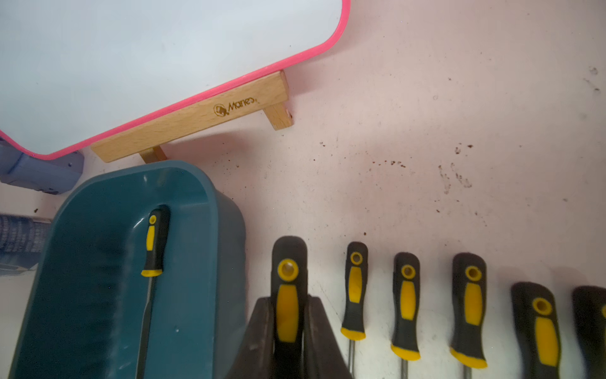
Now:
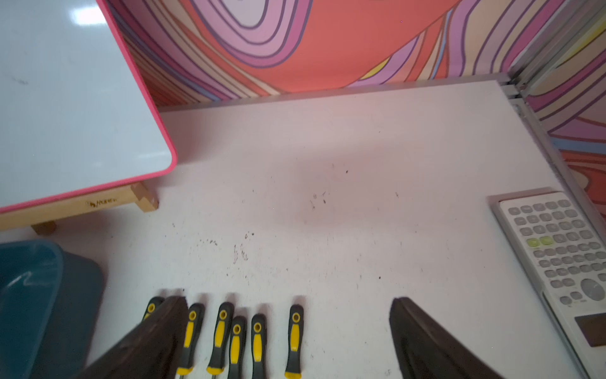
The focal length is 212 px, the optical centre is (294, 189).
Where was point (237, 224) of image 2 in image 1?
[432, 132]
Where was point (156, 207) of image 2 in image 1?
[291, 123]
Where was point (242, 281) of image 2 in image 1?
[471, 221]
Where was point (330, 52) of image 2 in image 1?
out of view
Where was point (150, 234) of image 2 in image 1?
[291, 158]
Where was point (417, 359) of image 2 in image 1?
on the gripper
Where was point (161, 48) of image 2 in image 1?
out of view
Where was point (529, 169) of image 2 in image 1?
out of view
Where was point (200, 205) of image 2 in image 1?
[358, 111]
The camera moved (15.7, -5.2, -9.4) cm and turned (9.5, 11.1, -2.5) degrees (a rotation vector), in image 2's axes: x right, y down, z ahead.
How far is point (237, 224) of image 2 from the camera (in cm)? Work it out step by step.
In image 1: (432, 132)
Lens distortion: small
Without the rotation = (432, 132) rotated by (-9.5, -11.1, 2.5) degrees = (378, 177)
Parallax in x = 378 - 237 = 141 px
Pixels from centre = 378 - 294 = 84 px
Depth = (focal length * move right - pixels from centre * move ahead) / parallax = (212 * 15.7 - 84 * (-9.4)) / 141 = (3328.4 - (-789.6)) / 141 = 4118 / 141 = 29.2 cm
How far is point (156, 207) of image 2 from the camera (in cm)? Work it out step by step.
In image 1: (291, 123)
Lens distortion: small
Without the rotation = (291, 123) rotated by (-9.5, -11.1, 2.5) degrees = (252, 158)
Parallax in x = 252 - 156 = 96 px
Pixels from centre = 252 - 294 = -42 px
Depth = (focal length * move right - pixels from centre * move ahead) / parallax = (212 * 15.7 - (-42) * (-9.4)) / 96 = (3328.4 - 394.8) / 96 = 2933.6 / 96 = 30.6 cm
